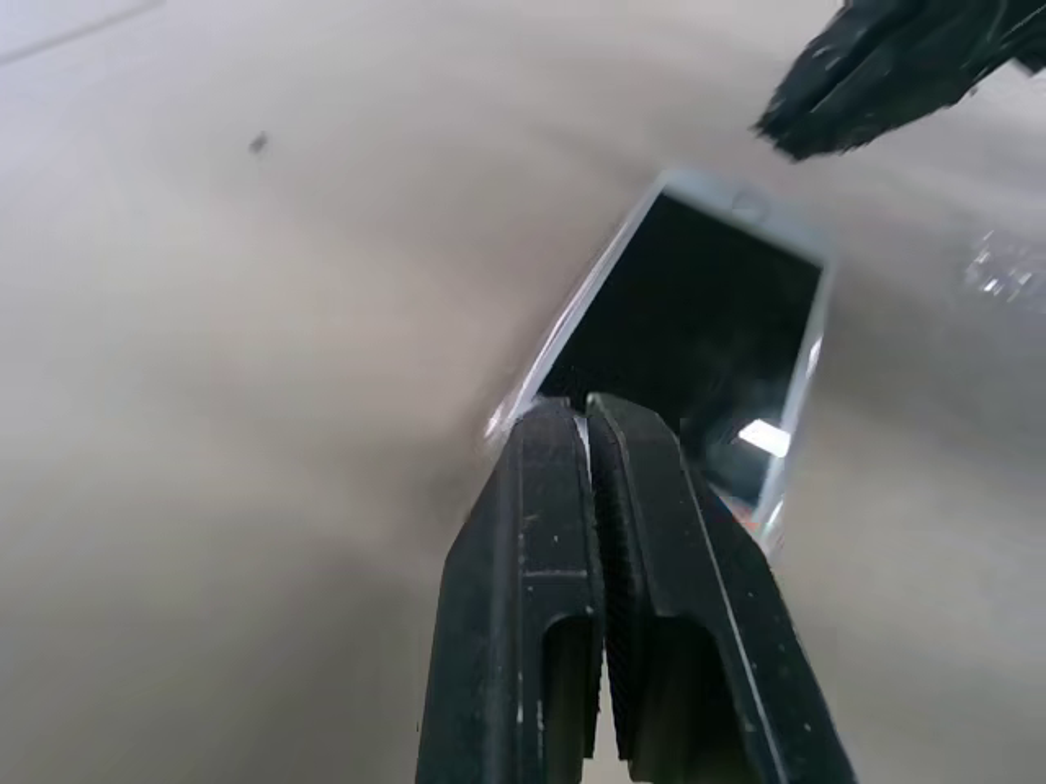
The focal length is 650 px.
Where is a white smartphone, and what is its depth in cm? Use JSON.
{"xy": [749, 265], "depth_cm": 19.2}
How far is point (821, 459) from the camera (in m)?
0.152
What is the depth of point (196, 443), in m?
0.123
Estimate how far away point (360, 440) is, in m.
0.132
